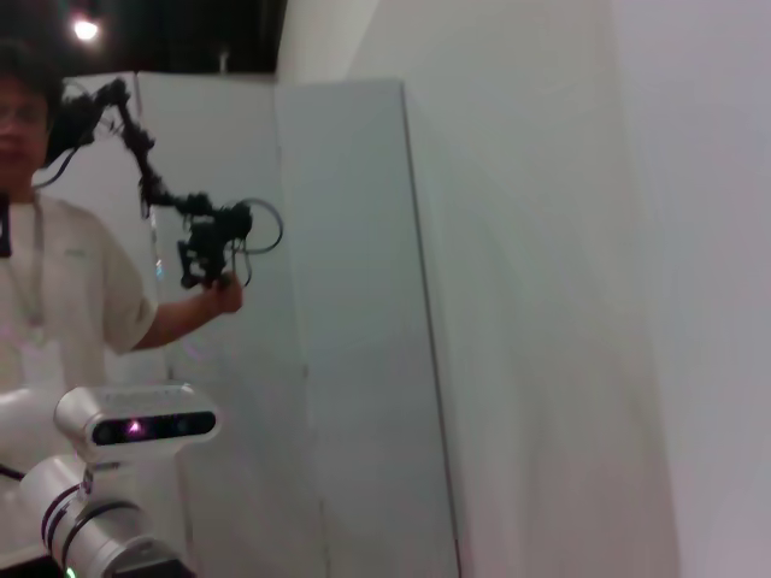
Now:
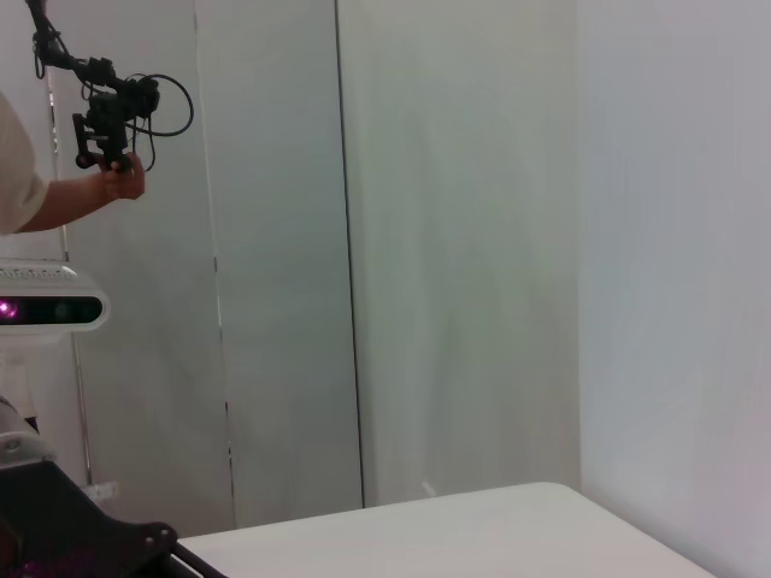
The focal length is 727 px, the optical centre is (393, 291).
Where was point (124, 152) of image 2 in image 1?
[223, 271]
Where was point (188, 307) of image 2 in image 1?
[282, 412]
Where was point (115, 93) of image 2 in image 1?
[212, 220]
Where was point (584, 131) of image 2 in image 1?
[646, 238]
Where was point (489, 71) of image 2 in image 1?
[553, 176]
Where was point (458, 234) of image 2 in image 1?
[537, 329]
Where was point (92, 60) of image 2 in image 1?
[190, 196]
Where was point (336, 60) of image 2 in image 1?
[408, 170]
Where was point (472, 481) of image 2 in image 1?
out of view
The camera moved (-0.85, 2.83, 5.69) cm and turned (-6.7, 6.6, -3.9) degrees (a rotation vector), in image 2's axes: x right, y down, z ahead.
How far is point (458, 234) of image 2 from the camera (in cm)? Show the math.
Match in image 1: (537, 329)
Lens distortion: small
Corrected for the turn = (537, 329) rotated by (6.7, -6.6, 3.9) degrees = (452, 251)
Shift in y = 251 - 234 = 17 px
Pixels from centre = 251 - 291 = -40 px
Depth = (focal length * move down - pixels from centre * move ahead) / shift = (727 * 2.83 - (-40) * 5.69) / 17 = (2057.41 - (-227.6)) / 17 = 2285.01 / 17 = 134.4 cm
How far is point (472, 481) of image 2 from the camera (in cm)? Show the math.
Match in image 1: out of view, so can't triangulate
Estimated depth ≈ 139.2 cm
